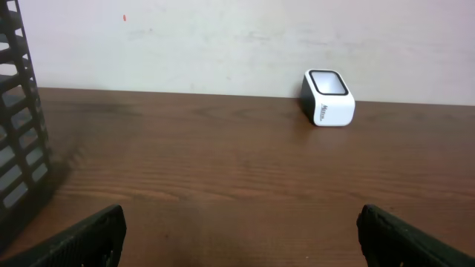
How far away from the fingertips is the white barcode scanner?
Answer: The white barcode scanner is 0.436 metres away.
